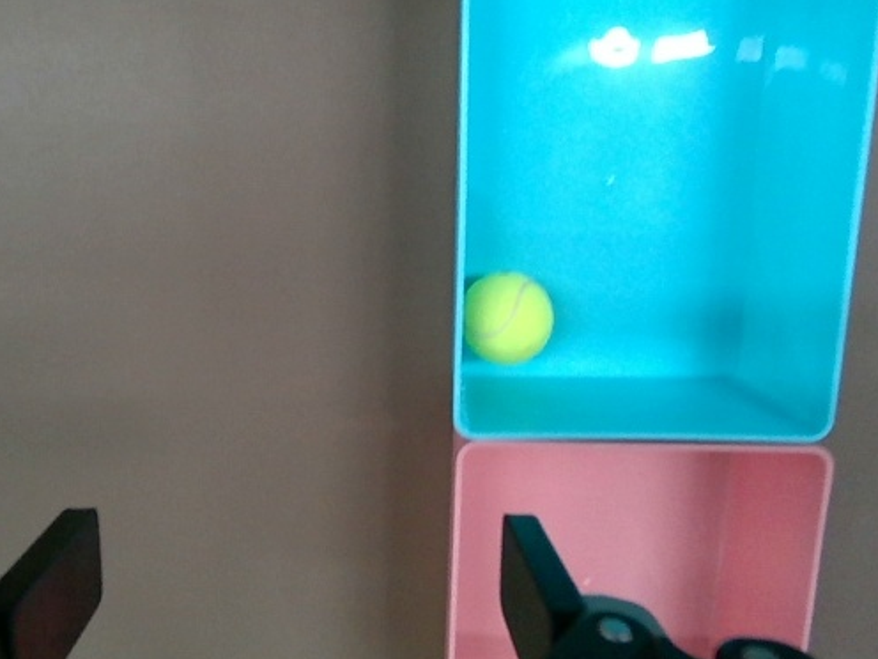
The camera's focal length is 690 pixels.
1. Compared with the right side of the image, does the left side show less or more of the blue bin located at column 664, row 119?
less
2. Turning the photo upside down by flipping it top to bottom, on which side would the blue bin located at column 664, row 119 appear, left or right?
right
